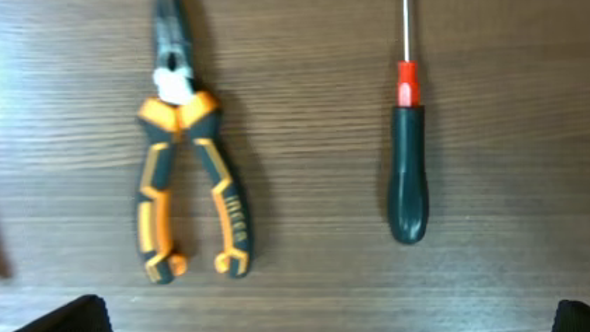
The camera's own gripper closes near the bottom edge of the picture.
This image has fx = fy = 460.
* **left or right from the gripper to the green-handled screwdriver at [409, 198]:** right
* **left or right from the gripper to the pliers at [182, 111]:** left
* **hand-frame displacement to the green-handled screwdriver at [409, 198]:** right 0.041 m, then down 0.052 m, then forward 0.142 m
